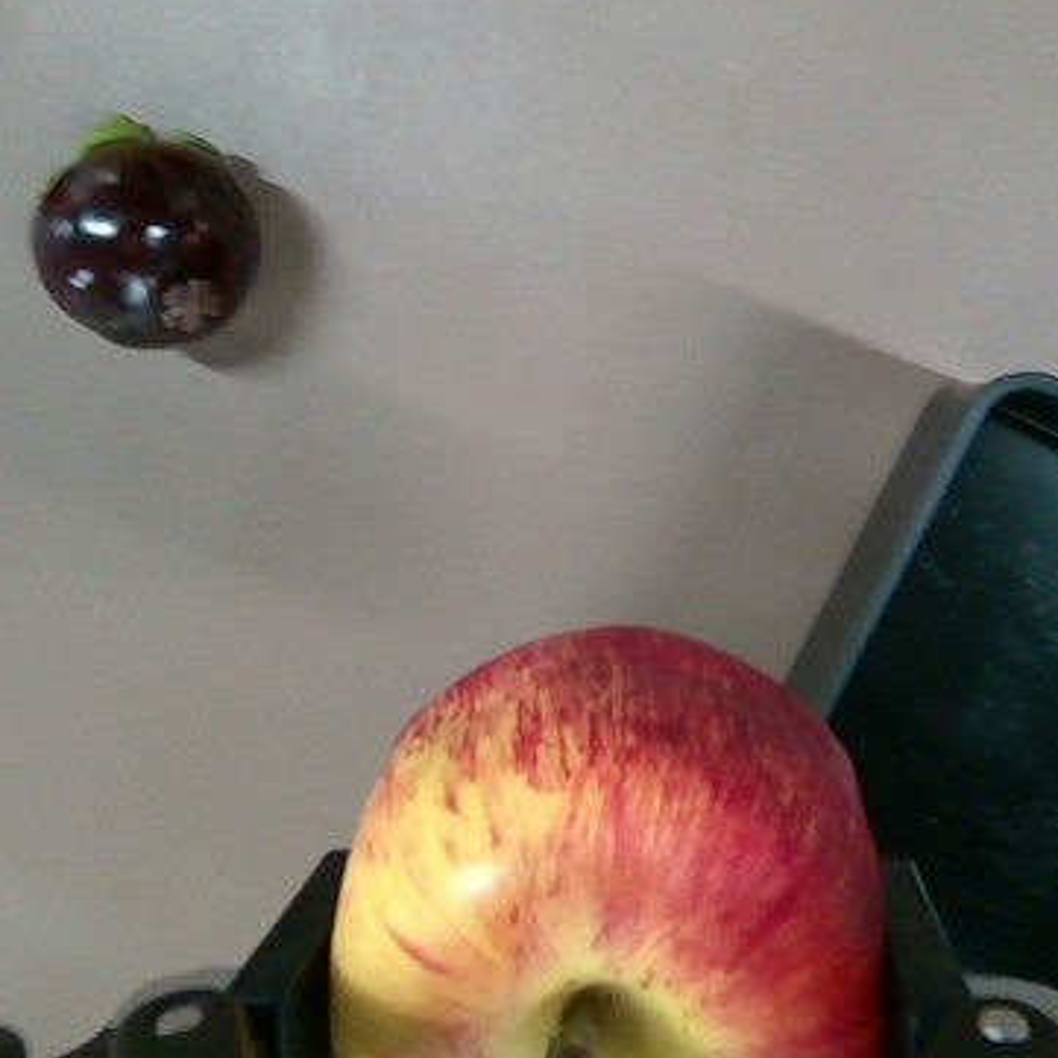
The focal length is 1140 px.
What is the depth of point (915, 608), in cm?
36.6
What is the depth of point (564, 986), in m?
0.126
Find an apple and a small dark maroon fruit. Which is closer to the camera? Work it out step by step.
Apple: pixel (605, 962), depth ≈ 12.3 cm
Small dark maroon fruit: pixel (142, 235), depth ≈ 30.9 cm
Compare the depths: 12.3 < 30.9
Closer: apple
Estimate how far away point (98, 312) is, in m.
0.318
